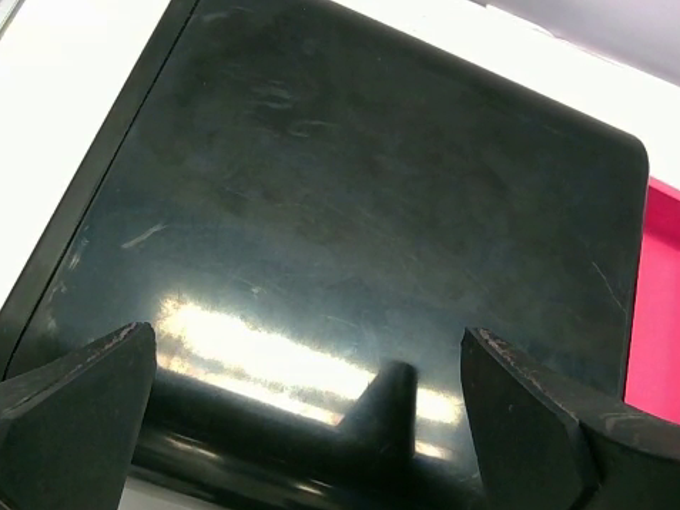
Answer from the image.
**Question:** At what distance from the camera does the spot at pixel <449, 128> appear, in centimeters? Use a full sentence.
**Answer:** The spot at pixel <449, 128> lies at roughly 20.4 centimeters from the camera.

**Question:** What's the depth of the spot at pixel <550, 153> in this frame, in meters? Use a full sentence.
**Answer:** The spot at pixel <550, 153> lies at roughly 0.212 meters from the camera.

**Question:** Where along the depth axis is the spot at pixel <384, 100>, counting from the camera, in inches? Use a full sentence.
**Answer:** The camera is separated from the spot at pixel <384, 100> by 7.9 inches.

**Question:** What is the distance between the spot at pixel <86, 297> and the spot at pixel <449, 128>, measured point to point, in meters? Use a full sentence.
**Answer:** The vector from the spot at pixel <86, 297> to the spot at pixel <449, 128> has a length of 0.134 meters.

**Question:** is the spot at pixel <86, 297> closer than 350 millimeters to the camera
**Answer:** yes

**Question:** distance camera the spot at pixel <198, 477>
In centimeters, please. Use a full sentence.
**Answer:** From the viewpoint of this photo, the spot at pixel <198, 477> is 15.4 centimeters away.

